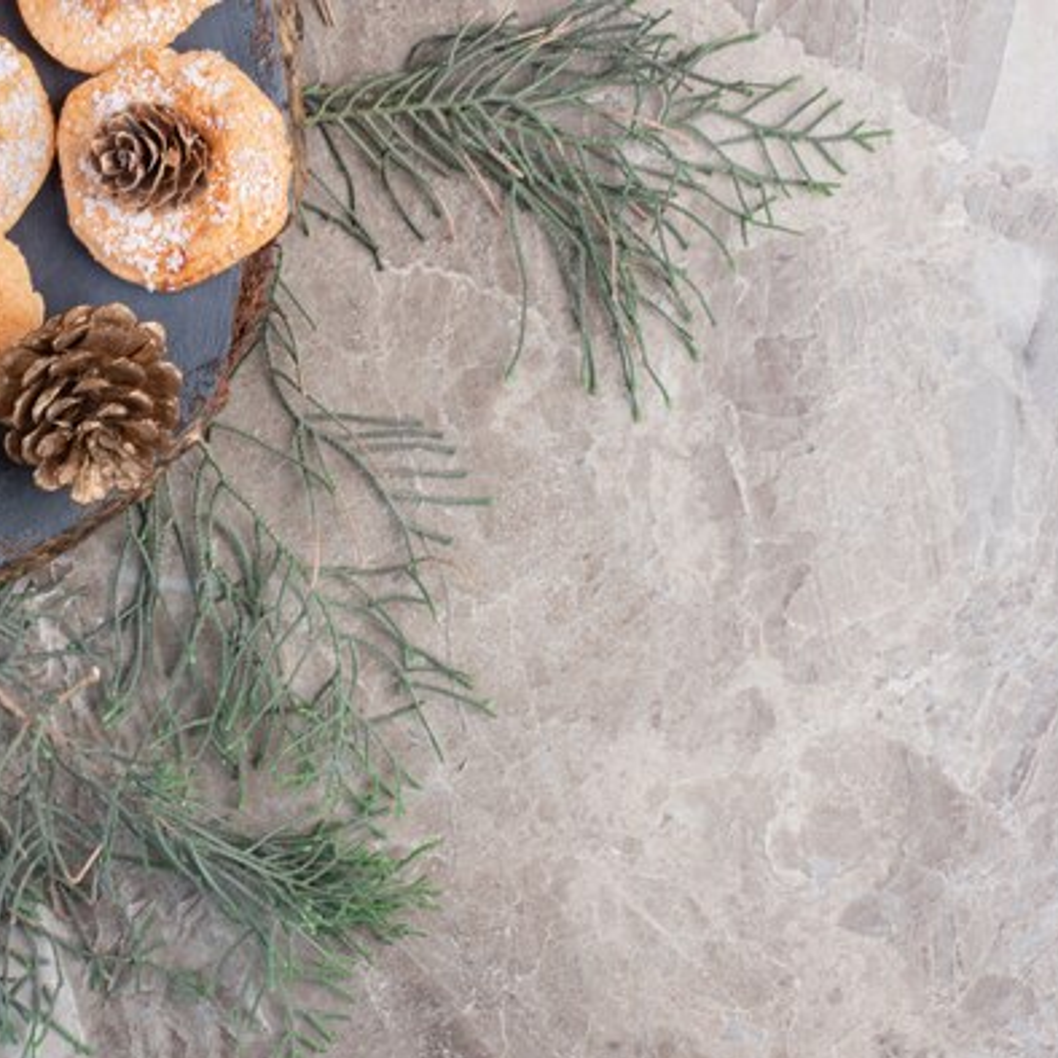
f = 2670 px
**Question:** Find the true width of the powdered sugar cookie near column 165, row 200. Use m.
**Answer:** 0.061 metres

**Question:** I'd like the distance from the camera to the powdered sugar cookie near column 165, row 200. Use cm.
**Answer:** 69.1 centimetres

